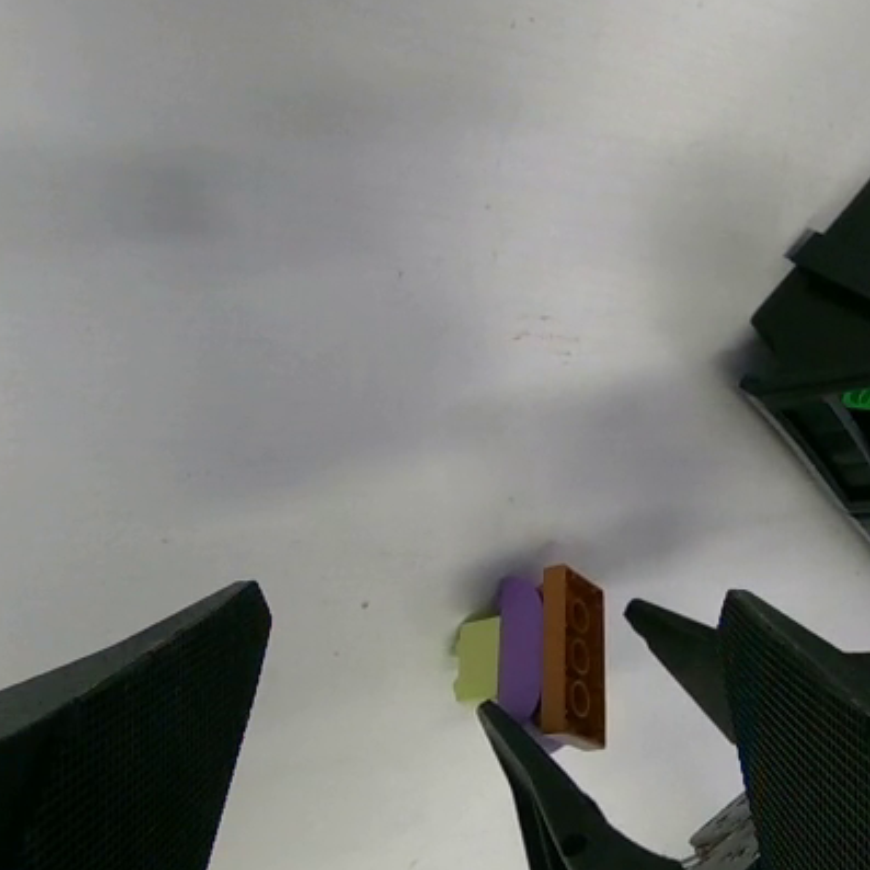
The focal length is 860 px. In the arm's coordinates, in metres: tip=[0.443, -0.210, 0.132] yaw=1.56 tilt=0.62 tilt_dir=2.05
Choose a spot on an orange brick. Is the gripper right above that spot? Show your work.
Orange brick: pixel (573, 689)
Where the gripper would land: (267, 343)
Error right in the image ≈ 0.072 m
Error up in the image ≈ -0.128 m
Image right, in the arm's axes = (cos(yaw), sin(yaw)) = (cos(1.56), sin(1.56)) = (0.011, 1.000)
Image up, in the arm's axes = (-sin(yaw), cos(yaw)) = (-1.000, 0.011)
Move = error right × image right + error up × image up = 0.072 × (0.011, 1.000) + (-0.128) × (-1.000, 0.011) = (0.129, 0.071) m
New position = tip + move = (0.443, -0.210) + (0.129, 0.071) = (0.572, -0.139) m
Distance to move = √(0.129² + 0.071²) = 0.147 m
Lined up (within 0.02 m)? 0.147 ≥ 0.02, so no
